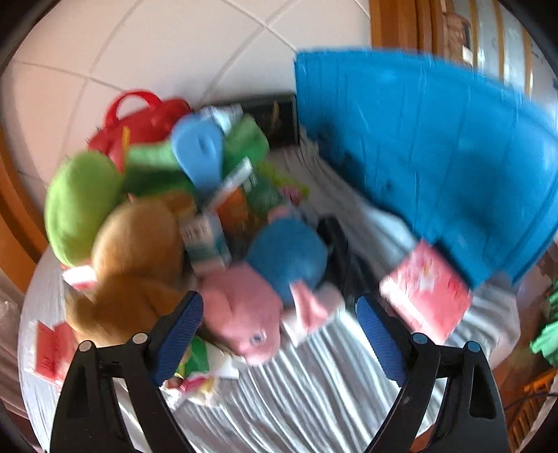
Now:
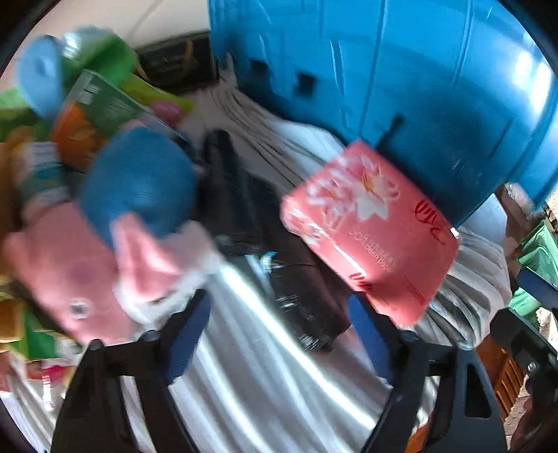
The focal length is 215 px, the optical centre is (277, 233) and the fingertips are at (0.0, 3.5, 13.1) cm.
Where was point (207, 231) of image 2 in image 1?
[340, 292]
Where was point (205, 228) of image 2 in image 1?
[339, 290]
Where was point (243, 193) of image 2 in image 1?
[358, 270]
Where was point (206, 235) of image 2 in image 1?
[340, 294]
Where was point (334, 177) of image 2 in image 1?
[410, 265]
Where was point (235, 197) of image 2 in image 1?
[353, 271]
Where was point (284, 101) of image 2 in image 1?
[371, 191]
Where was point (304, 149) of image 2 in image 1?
[385, 232]
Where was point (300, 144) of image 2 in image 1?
[382, 228]
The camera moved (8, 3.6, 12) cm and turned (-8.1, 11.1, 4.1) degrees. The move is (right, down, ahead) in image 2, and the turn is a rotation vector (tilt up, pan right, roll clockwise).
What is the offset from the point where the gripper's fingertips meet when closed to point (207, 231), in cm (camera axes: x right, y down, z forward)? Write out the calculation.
Same point in image 1: (340, 292)
Lens distortion: too large to triangulate
Depth by eye ≈ 15.1 cm
Right of the camera ≈ -5.1 cm
Down from the camera ≈ -0.2 cm
Offset = (right, down, depth) − fingertips = (-5.1, -0.2, 15.1) − (0.0, 3.5, 13.1) = (-5.1, -3.7, 2.0) cm
Between the fingers? no
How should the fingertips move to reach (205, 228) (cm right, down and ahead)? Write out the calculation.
Same point in image 1: (339, 290)
Lens distortion: too large to triangulate
Depth by eye ≈ 15.3 cm
Right of the camera ≈ -5.4 cm
Down from the camera ≈ -0.4 cm
Offset = (right, down, depth) − fingertips = (-5.4, -0.4, 15.3) − (0.0, 3.5, 13.1) = (-5.4, -3.9, 2.2) cm
Between the fingers? no
